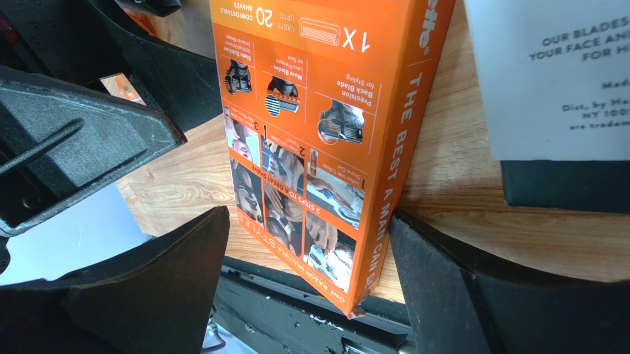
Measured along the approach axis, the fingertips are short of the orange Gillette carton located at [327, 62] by 0.017 m.
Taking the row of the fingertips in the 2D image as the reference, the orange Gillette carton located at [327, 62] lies above it.
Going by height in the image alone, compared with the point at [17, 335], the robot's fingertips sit higher.
